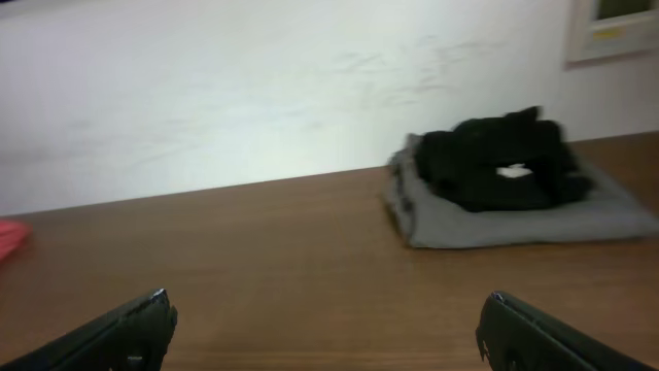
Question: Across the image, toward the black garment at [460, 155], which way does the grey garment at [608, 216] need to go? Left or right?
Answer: left

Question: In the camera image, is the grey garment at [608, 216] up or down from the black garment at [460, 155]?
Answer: down

